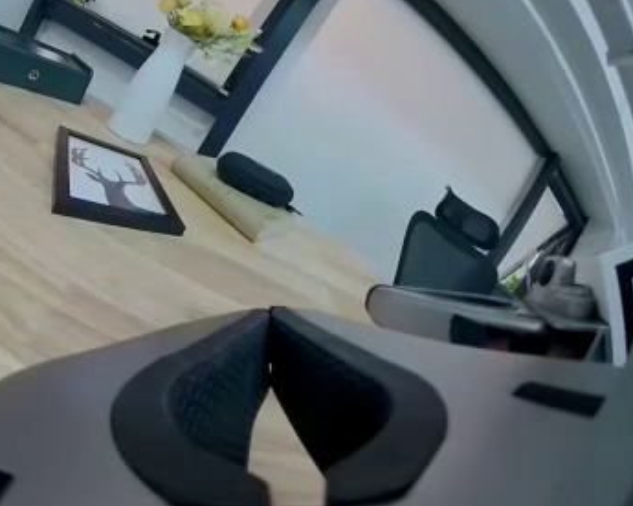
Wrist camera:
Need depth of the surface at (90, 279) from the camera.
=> 7.0 inches
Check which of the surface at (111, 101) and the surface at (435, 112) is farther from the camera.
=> the surface at (435, 112)
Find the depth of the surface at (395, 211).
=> 51.0 inches
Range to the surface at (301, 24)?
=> 29.6 inches
